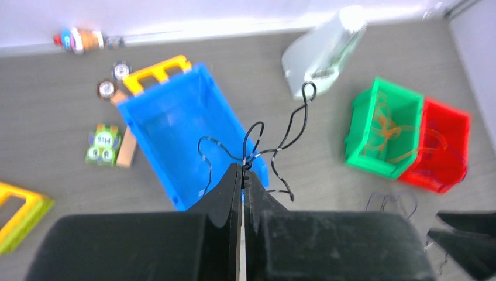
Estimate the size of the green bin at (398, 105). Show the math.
Real size ≈ 18.9 cm
Edge pixels: (375, 173), (394, 84)
Apparent size = √((394 - 375)² + (173 - 84)²) = 91 px
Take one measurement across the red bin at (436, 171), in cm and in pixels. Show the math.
Real size ≈ 18.2 cm
Edge pixels: (427, 189), (454, 108)
Apparent size = √((454 - 427)² + (189 - 108)²) = 85 px
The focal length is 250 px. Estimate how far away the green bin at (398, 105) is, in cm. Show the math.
Distance = focal length · real size / apparent size = 250 · 18.9 / 91 = 51.9 cm
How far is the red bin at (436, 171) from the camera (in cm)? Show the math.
Distance = focal length · real size / apparent size = 250 · 18.2 / 85 = 53.5 cm
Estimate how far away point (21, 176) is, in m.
0.436
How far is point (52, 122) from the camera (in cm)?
46.1
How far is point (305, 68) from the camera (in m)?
0.499
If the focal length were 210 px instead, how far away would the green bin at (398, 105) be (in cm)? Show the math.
Distance = focal length · real size / apparent size = 210 · 18.9 / 91 = 43.6 cm
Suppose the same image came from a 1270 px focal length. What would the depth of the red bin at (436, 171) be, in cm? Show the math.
Distance = focal length · real size / apparent size = 1270 · 18.2 / 85 = 271.9 cm
